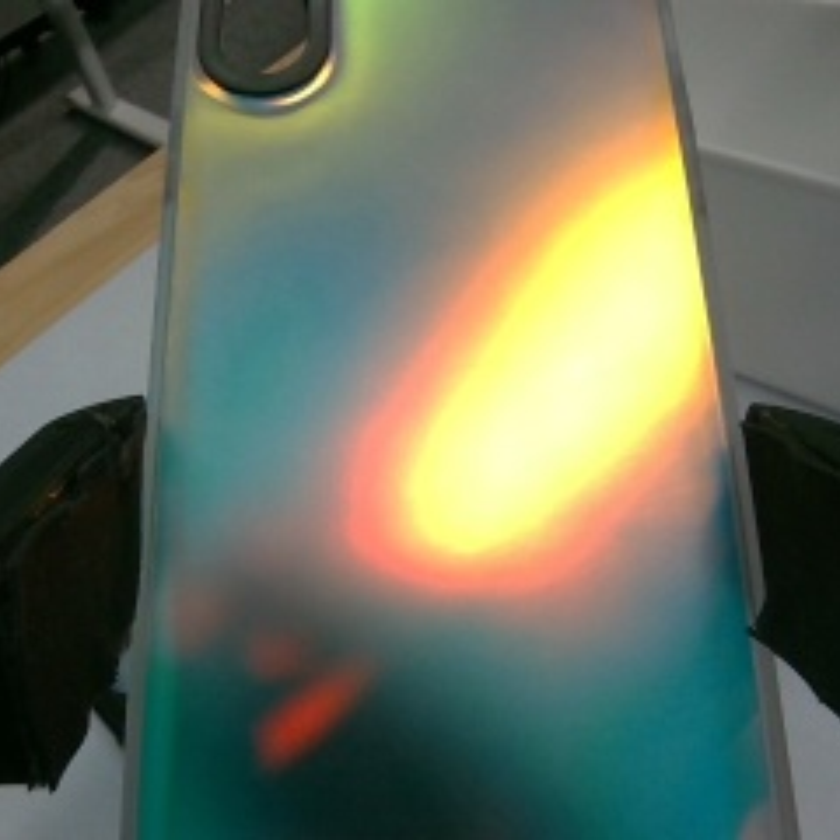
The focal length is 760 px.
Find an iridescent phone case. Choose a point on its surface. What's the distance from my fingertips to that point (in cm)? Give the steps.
Where the fingertips would meet: at (435, 471), depth ≈ 11.4 cm
Iridescent phone case: at (446, 659), depth ≈ 7.9 cm
Forward = object depth − fingertip depth = 7.9 − 11.4 = -3.5 cm
Right of the fingertips ≈ -0.2 cm
Down from the fingertips ≈ 1.7 cm
Straight-line distance = √(forward² + right² + down²) = √((-3.5)² + (-0.2)² + 1.7²) = 3.9 cm
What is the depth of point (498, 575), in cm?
8.1
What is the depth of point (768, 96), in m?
0.288
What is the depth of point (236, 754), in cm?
7.7
